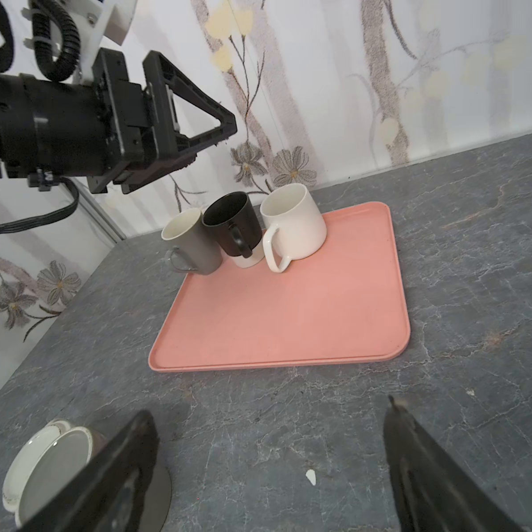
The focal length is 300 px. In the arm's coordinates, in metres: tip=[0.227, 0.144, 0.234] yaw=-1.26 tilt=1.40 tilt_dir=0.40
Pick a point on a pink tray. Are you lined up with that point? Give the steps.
Pink tray: pixel (323, 313)
Going straight down, the gripper lands: below the picture
Error right in the picture ≈ -0.019 m
Error up in the picture ≈ 0.227 m
Picture right, in the arm's axes = (cos(yaw), sin(yaw)) = (cos(-1.26), sin(-1.26)) = (0.306, -0.952)
Picture up, in the arm's axes = (-sin(yaw), cos(yaw)) = (0.952, 0.306)
Move = error right · picture right + error up · picture up = -0.019 · (0.306, -0.952) + 0.227 · (0.952, 0.306) = (0.210, 0.088) m
New position = tip + move = (0.227, 0.144) + (0.210, 0.088) = (0.437, 0.232) m
Length of the move = √(0.210² + 0.088²) = 0.228 m
Lined up (within 0.02 m)? 0.228 ≥ 0.02, so no
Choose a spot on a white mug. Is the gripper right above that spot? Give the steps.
White mug: pixel (296, 233)
Going straight down, the gripper lands: below the picture
Error right in the picture ≈ -0.025 m
Error up in the picture ≈ 0.333 m
Picture right, in the arm's axes = (cos(yaw), sin(yaw)) = (cos(-1.26), sin(-1.26)) = (0.306, -0.952)
Picture up, in the arm's axes = (-sin(yaw), cos(yaw)) = (0.952, 0.306)
Move = error right · picture right + error up · picture up = -0.025 · (0.306, -0.952) + 0.333 · (0.952, 0.306) = (0.309, 0.126) m
New position = tip + move = (0.227, 0.144) + (0.309, 0.126) = (0.536, 0.270) m
Length of the move = √(0.309² + 0.126²) = 0.334 m
Lined up (within 0.02 m)? 0.334 ≥ 0.02, so no
